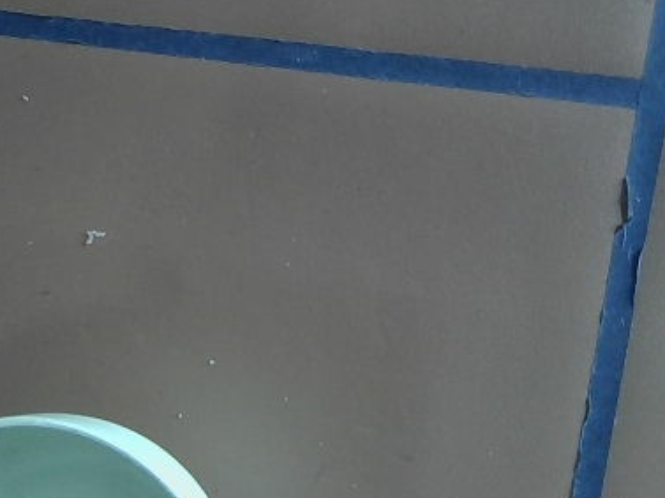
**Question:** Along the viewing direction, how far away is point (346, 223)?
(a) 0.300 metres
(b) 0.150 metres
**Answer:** a

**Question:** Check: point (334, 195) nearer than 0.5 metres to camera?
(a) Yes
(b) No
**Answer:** a

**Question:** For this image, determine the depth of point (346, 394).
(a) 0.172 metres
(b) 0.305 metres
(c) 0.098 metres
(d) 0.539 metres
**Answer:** b

